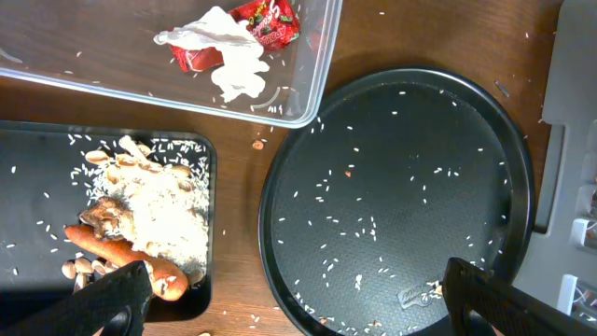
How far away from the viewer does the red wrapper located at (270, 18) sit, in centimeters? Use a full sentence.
Measured from the camera, the red wrapper located at (270, 18) is 30.5 cm away.
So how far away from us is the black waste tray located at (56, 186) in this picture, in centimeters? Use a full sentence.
The black waste tray located at (56, 186) lies at roughly 29.7 cm from the camera.
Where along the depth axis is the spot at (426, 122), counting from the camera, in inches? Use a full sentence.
The spot at (426, 122) has a depth from the camera of 14.6 in.
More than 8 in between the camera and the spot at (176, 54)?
Yes
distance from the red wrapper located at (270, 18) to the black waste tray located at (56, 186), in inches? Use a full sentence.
The segment joining the red wrapper located at (270, 18) and the black waste tray located at (56, 186) has a length of 10.7 in.
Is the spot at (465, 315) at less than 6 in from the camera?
Yes
